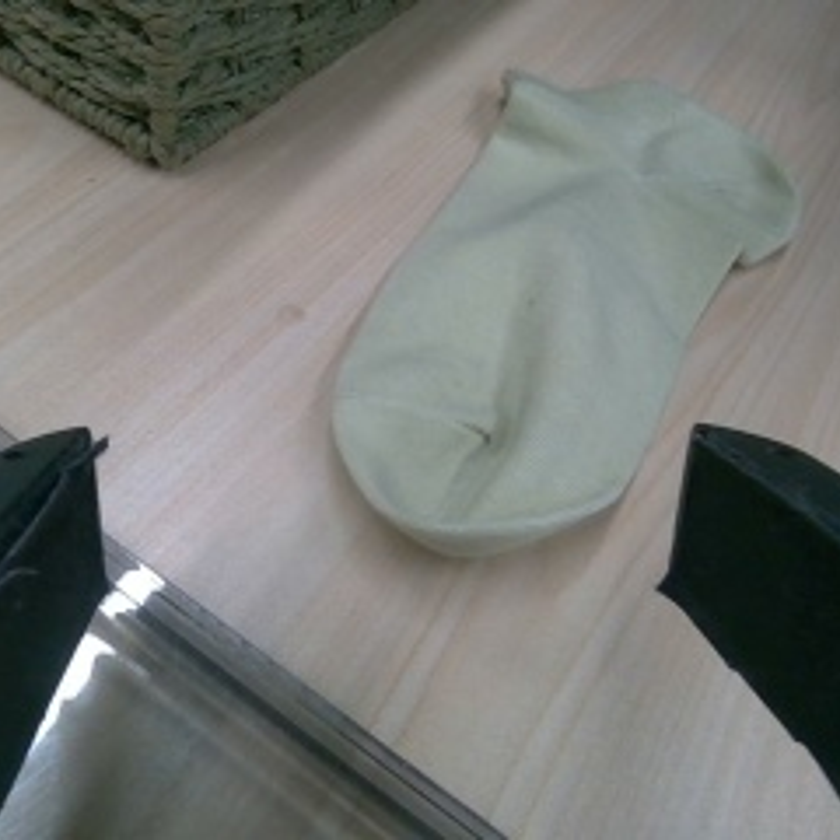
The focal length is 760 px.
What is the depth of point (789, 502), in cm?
7.8
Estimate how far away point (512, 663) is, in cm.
14.1
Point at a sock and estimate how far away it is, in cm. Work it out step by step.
Position in the image: (512, 355)
Endpoints: (418, 239), (670, 390)
Apparent size = √((670 - 418)² + (390 - 239)²) = 294 px
True size ≈ 7.3 cm
Distance from the camera = focal length × true size / apparent size = 760 × 7.3 / 294 = 18.9 cm
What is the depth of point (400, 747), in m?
0.129
